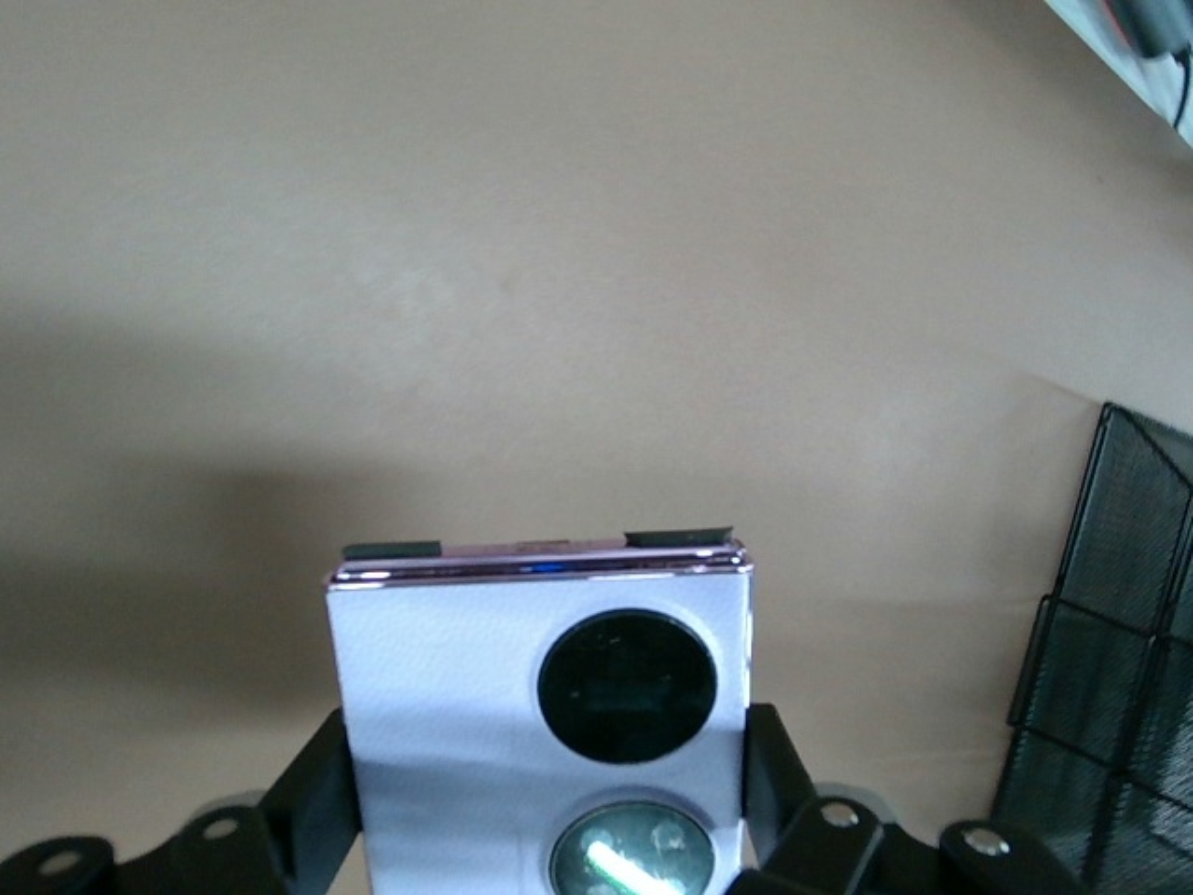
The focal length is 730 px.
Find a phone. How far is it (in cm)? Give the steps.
Location: (545, 690)
Opposite edges: (345, 712), (744, 712)
Size in the image = 744 - 345 = 399 px
True size ≈ 7.2 cm
Distance from the camera = focal length * true size / size in the image = 730 * 7.2 / 399 = 13.2 cm
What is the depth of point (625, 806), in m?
0.132
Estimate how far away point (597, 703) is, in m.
0.127
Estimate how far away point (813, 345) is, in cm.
34.0
